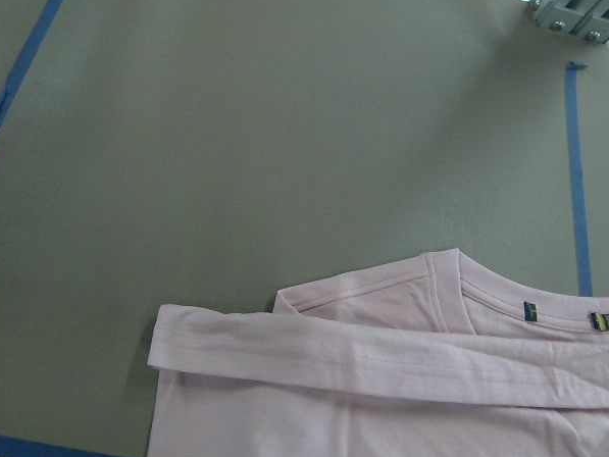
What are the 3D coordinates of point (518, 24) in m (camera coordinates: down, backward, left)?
(-0.173, -0.403, -0.182)

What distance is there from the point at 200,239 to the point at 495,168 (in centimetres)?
21.5

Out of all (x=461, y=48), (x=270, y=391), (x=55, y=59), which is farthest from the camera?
(x=461, y=48)

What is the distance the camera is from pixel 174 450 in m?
0.244

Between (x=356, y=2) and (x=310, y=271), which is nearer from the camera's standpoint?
(x=310, y=271)

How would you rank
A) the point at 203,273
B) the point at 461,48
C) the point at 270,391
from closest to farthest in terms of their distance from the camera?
the point at 270,391 → the point at 203,273 → the point at 461,48

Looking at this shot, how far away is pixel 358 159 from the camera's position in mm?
328

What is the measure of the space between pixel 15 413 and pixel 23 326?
44mm

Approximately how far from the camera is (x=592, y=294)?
0.319 meters

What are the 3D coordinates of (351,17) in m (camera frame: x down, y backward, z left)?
(-0.167, -0.376, -0.037)

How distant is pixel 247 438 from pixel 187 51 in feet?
0.850

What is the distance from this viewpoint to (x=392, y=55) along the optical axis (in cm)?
36.8

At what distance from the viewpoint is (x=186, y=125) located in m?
0.316

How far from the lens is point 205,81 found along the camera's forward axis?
0.332 meters

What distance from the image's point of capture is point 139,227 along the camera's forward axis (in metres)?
0.285

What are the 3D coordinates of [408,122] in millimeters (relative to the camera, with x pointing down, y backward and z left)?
(-77, -347, -76)

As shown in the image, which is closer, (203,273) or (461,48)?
(203,273)

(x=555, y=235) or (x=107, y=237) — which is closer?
(x=107, y=237)

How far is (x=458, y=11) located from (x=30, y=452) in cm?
42.8

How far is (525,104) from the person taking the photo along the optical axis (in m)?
0.372

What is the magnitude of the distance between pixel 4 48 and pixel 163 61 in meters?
0.105

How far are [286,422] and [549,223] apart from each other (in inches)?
8.88

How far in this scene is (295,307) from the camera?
281mm
